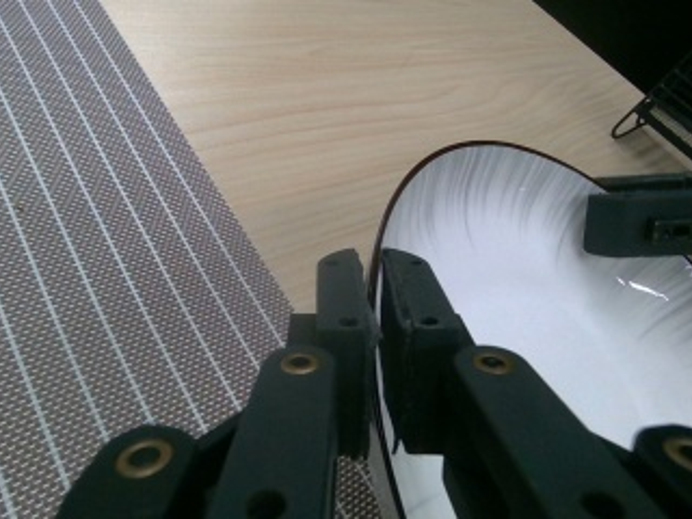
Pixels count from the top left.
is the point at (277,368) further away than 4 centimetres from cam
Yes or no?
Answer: Yes
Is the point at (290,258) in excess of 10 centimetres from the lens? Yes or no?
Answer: Yes
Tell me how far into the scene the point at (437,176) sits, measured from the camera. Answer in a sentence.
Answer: Measured from the camera, the point at (437,176) is 16.8 centimetres away.
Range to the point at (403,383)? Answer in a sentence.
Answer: The estimated depth of the point at (403,383) from the camera is 7.9 centimetres.
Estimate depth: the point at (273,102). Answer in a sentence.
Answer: The point at (273,102) is at a depth of 25.5 centimetres.
